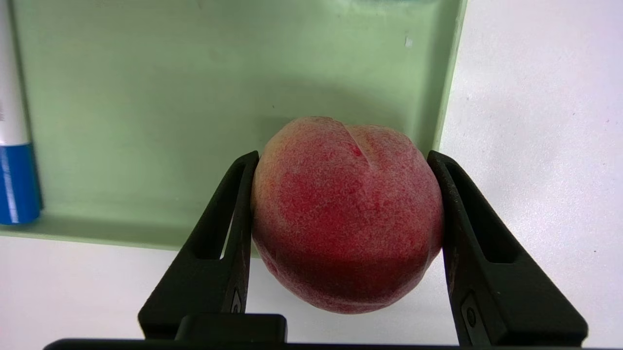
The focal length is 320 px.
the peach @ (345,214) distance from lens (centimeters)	9.3
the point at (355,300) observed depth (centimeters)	9.5
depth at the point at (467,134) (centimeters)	14.9
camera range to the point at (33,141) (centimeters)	15.0
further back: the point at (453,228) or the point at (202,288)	point at (453,228)
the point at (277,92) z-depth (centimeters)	14.4
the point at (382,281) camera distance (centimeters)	9.3
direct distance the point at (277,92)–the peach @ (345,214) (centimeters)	7.6
